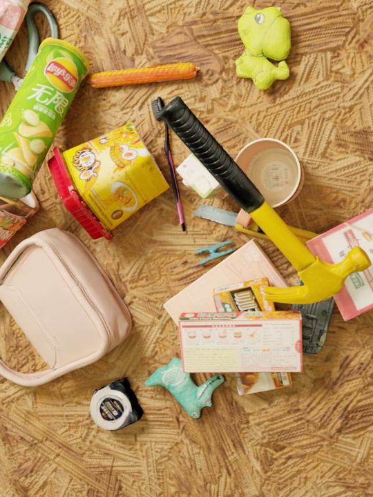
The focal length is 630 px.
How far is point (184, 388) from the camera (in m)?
0.872
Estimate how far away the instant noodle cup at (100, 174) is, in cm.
83.8
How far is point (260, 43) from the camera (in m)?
0.812
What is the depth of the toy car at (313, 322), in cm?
84.0
